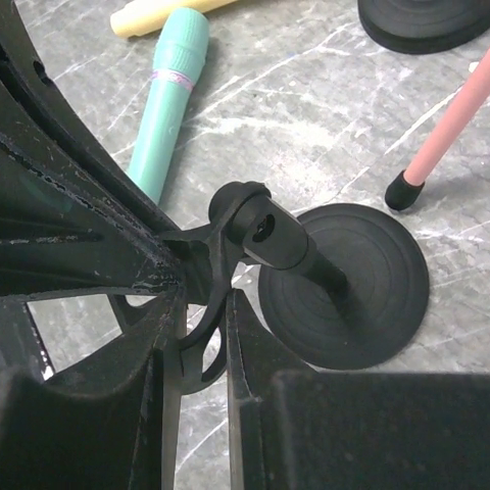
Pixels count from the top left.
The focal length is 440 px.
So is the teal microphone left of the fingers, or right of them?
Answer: left
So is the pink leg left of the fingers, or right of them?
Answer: right
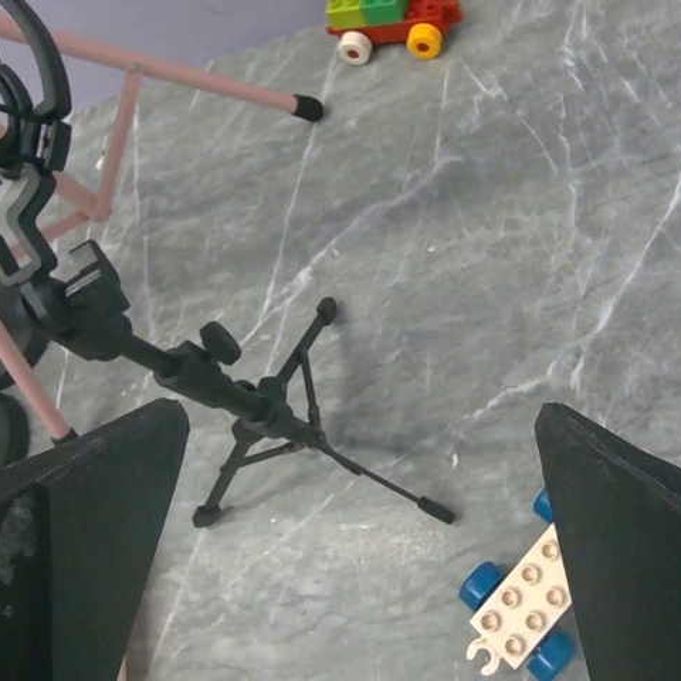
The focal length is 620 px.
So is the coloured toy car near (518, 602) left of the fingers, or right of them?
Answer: right
